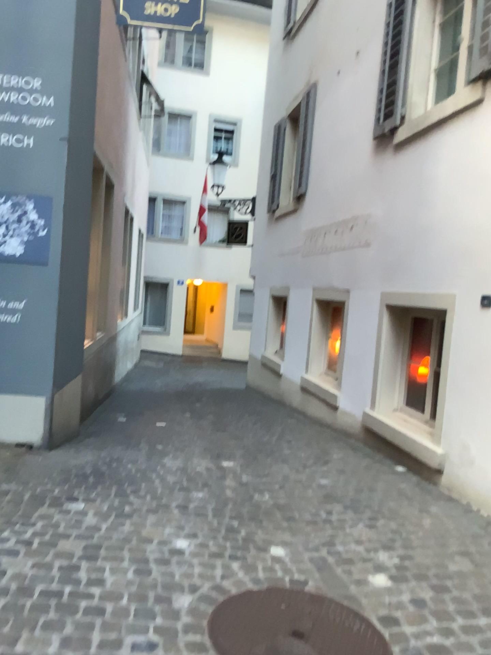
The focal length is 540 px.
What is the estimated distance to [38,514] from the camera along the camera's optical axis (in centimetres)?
278

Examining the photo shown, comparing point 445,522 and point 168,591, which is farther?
point 445,522

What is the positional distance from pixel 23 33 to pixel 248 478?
3.63m

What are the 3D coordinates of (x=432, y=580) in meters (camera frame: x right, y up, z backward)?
(0.88, -1.23, -2.55)

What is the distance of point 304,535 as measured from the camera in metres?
2.98

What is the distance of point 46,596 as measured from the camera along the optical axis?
208cm

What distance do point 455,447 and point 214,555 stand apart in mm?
2161

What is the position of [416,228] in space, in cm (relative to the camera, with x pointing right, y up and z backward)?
(148, 79, -465)

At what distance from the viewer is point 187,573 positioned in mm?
2398

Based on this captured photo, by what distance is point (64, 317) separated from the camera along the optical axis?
4.14m

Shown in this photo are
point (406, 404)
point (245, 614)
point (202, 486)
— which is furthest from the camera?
point (406, 404)

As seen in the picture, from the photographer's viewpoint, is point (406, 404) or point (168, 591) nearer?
point (168, 591)

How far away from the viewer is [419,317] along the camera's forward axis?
4824 millimetres

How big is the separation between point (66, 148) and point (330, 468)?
3175 millimetres

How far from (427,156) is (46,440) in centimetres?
382

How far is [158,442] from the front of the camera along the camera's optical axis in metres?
4.54

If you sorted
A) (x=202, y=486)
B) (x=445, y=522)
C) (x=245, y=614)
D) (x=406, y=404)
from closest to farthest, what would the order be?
(x=245, y=614) < (x=445, y=522) < (x=202, y=486) < (x=406, y=404)

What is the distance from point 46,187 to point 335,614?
3394mm

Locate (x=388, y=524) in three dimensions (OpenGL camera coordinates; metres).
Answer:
(0.85, -1.20, -3.18)

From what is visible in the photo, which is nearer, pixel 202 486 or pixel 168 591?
pixel 168 591

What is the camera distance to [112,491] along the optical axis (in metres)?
3.23

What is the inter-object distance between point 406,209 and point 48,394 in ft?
11.1

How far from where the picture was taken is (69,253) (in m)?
4.18
